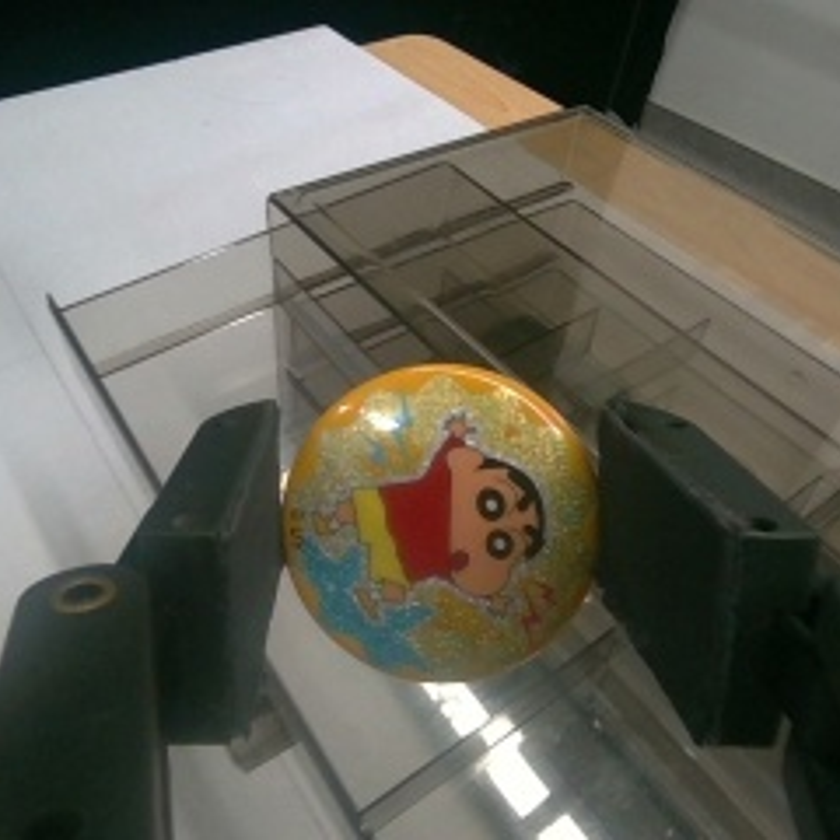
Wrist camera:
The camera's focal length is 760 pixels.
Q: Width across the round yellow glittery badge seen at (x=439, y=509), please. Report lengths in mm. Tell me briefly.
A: The real width of the round yellow glittery badge seen at (x=439, y=509) is roughly 37 mm.
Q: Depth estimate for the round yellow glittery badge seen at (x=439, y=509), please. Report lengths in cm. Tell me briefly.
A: The round yellow glittery badge seen at (x=439, y=509) sits 8.5 cm from the camera.
